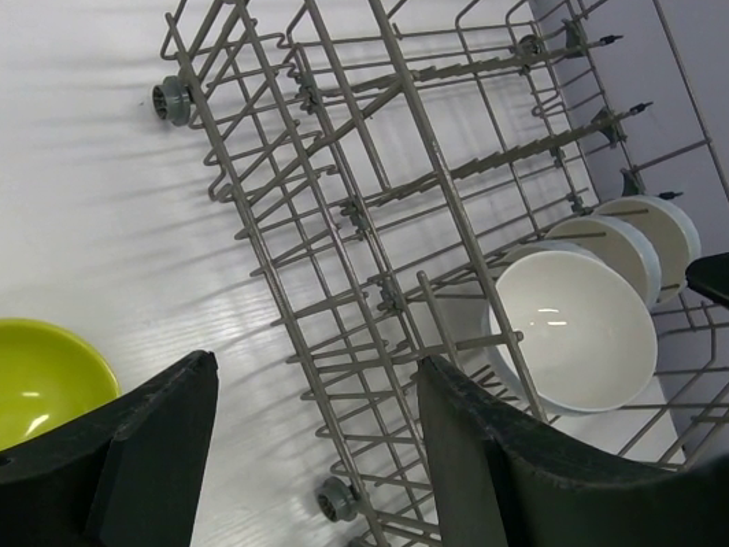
the white bowl at (589,346) from gripper fingertips (centimetres)	28.9
fingers to the dish rack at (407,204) forward along the tool axis (centimetres)	31.5
the dish rack left or right of hand	right
